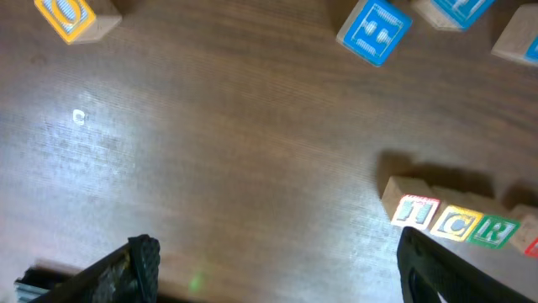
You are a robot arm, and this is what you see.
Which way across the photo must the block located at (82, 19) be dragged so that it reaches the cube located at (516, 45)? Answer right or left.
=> Right
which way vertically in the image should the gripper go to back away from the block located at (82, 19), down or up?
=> Down
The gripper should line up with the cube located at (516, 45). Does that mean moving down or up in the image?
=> Up
